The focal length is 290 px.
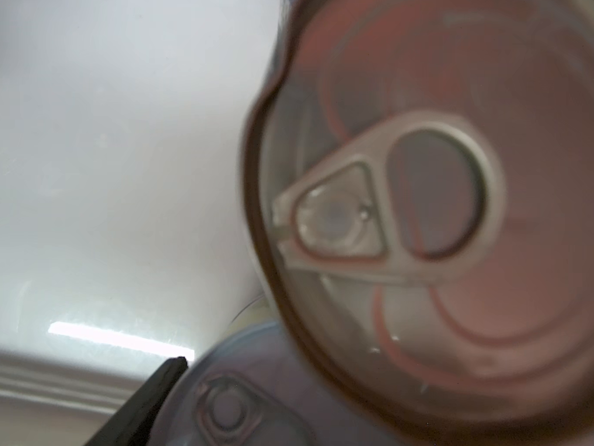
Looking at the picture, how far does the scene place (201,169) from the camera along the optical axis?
14.1 cm

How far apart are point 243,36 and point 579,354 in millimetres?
160

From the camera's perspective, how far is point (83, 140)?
0.443 ft

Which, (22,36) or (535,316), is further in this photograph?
(22,36)

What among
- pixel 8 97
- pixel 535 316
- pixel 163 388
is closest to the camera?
pixel 535 316

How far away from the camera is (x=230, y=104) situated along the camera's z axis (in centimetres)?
14.2

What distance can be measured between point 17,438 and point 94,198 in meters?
0.09

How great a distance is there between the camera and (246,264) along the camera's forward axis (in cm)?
14.4

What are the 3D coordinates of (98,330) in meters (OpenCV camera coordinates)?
(-0.091, 0.045, 0.137)

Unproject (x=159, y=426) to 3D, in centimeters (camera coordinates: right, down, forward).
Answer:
(-3.1, 4.3, 6.9)

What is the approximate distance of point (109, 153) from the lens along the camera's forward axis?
5.37 inches

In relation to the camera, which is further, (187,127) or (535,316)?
(187,127)

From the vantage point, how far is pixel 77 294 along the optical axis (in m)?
0.14

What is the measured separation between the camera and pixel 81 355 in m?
0.14

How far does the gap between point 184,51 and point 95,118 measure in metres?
0.05

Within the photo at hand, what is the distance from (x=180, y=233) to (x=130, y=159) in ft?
0.13

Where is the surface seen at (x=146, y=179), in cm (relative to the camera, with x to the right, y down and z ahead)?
(-7.1, -1.9, 13.8)

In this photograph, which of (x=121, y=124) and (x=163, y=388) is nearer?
(x=163, y=388)

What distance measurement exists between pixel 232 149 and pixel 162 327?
0.09 m

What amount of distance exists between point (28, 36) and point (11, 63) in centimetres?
1.4

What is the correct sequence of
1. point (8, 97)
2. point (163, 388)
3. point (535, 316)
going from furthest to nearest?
1. point (8, 97)
2. point (163, 388)
3. point (535, 316)

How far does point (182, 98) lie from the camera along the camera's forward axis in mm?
140

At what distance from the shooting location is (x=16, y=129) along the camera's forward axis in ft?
0.43
